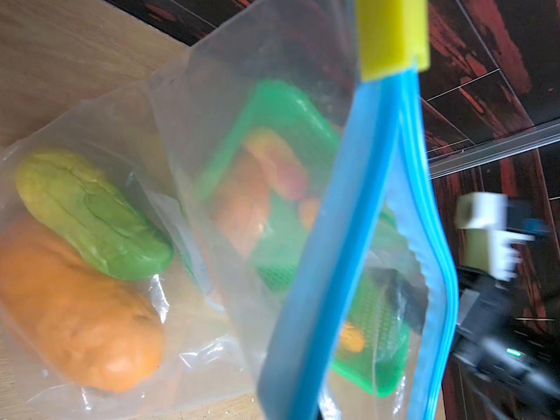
### I'd like the distance from the camera to the green mango at column 92, row 216.
(A) 73.0cm
(B) 39.5cm
(C) 11.6cm
(D) 21.4cm
D

### Estimate how far the green mango at column 92, row 216 lies from the orange mango at column 73, row 310 in the physical scene.
(A) 6.2cm
(B) 1.4cm
(C) 3.0cm
A

### I need to know: is the orange mango at column 73, row 310 over 47cm from the camera?
(A) No
(B) Yes
A

### From this vantage point, how far off is the point at column 538, row 400?
(A) 11.4cm
(B) 6.1cm
(C) 21.3cm
C

### I want to know how far the point at column 56, row 111 is from the camera.
(A) 14.7cm
(B) 7.6cm
(C) 3.9cm
(D) 28.6cm
D

### which is nearer, the point at column 480, row 279 or the point at column 46, row 311
(A) the point at column 480, row 279
(B) the point at column 46, row 311
B

